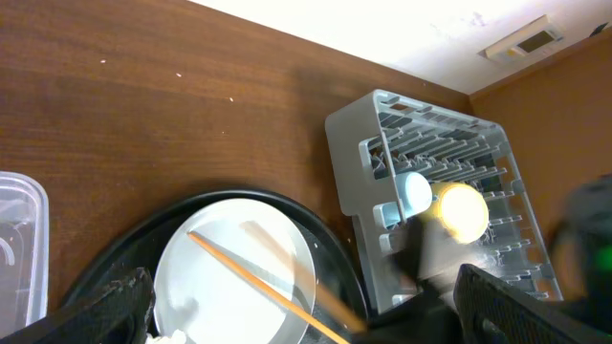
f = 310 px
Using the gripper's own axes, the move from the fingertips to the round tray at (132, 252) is 0.167 meters left, 0.127 meters down and 0.160 meters forward.
